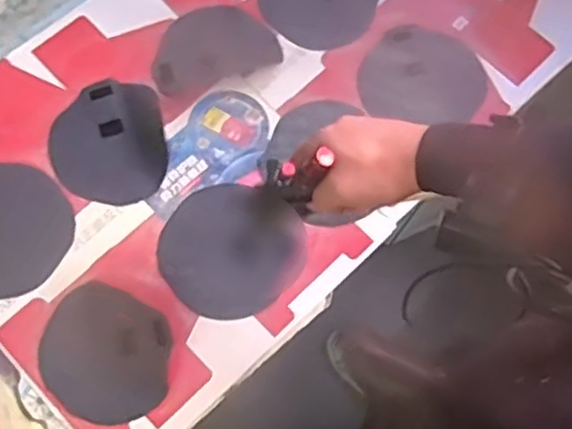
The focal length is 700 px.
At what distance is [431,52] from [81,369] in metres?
0.551

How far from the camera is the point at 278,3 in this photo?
2.870ft

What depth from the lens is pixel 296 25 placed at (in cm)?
87.1

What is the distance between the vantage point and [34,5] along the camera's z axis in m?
0.867

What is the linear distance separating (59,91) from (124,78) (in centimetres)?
7.8

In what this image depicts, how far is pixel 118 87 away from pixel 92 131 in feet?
0.207

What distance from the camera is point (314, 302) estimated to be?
2.498 feet

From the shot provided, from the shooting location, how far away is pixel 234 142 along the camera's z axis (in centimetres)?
81.9

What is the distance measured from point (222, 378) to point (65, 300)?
188 millimetres

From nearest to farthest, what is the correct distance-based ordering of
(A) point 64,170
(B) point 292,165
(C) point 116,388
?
(B) point 292,165 < (C) point 116,388 < (A) point 64,170

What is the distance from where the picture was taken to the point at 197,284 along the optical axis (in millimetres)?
767

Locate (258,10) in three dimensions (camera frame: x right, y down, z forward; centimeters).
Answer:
(-3.4, -25.5, 87.4)

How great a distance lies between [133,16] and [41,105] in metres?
0.159

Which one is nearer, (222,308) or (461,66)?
(222,308)

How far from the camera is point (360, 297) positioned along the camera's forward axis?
154.5 centimetres

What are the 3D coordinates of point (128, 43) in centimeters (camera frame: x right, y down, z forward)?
(-19.2, -20.9, 85.3)

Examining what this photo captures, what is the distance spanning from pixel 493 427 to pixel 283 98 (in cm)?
48.4

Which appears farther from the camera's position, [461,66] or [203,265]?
[461,66]

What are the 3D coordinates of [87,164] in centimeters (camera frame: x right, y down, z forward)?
(-22.8, -5.8, 80.2)

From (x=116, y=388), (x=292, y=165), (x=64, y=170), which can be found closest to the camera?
(x=292, y=165)

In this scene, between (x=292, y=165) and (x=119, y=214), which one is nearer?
(x=292, y=165)

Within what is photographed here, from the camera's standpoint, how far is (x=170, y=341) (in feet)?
2.346

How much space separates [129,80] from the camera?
835mm
